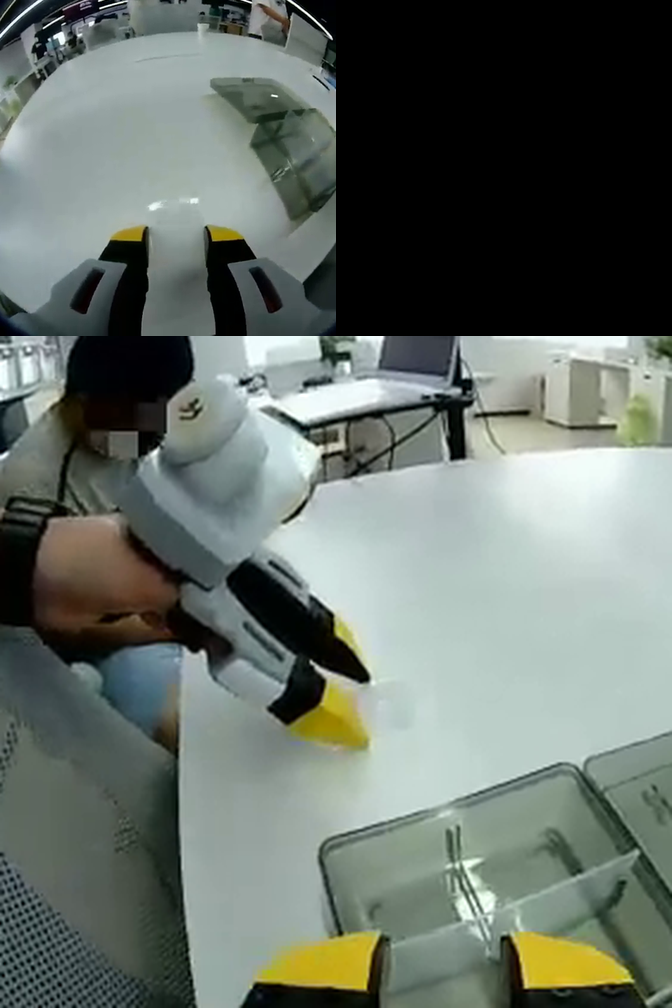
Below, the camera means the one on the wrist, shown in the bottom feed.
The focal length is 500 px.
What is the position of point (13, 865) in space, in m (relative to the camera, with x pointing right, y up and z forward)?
(-0.153, -0.082, 0.183)

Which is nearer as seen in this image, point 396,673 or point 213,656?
point 213,656

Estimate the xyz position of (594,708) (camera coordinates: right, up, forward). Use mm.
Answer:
(159, -21, 282)

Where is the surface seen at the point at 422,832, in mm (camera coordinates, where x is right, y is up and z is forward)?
(35, -67, 201)

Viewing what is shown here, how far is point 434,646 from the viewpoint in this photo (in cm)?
36.0

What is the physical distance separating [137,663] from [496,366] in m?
4.684

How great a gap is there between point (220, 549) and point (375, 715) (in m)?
0.159

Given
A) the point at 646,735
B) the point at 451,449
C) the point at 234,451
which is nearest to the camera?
the point at 234,451

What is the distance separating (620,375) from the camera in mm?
3393

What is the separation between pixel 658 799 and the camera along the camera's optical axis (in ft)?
0.640

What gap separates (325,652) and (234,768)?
9.1 cm

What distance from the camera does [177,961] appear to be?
0.227m

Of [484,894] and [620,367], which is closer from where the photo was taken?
[484,894]

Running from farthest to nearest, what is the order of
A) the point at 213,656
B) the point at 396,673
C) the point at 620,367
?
the point at 620,367
the point at 396,673
the point at 213,656

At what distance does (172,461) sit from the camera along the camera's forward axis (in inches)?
6.80

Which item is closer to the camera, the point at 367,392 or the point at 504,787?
the point at 504,787

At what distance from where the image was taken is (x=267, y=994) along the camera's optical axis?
0.078 meters

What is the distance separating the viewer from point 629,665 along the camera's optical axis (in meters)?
0.305

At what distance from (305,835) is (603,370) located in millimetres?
5005

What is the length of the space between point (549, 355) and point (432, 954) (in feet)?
17.436

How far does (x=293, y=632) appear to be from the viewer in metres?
0.298

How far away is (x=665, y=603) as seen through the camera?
356 mm

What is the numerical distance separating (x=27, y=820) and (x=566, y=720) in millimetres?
303
